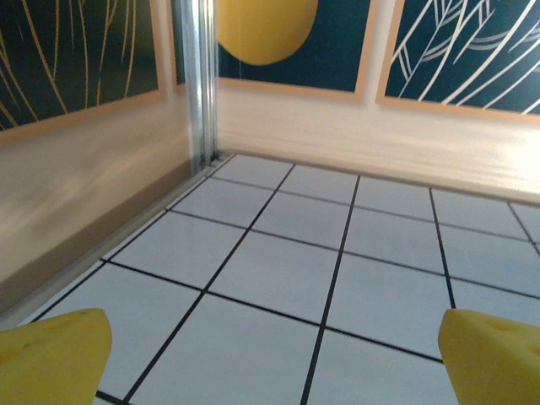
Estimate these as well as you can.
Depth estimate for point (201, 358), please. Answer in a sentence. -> Measured from the camera, point (201, 358) is 22.3 centimetres away.
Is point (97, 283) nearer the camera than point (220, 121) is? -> yes
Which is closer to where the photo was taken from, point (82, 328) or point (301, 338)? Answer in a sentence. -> Depth-wise, of point (82, 328) and point (301, 338), the nearer is point (82, 328).
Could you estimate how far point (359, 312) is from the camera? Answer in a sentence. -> Seen from the camera, point (359, 312) lies at a depth of 26.6 centimetres.
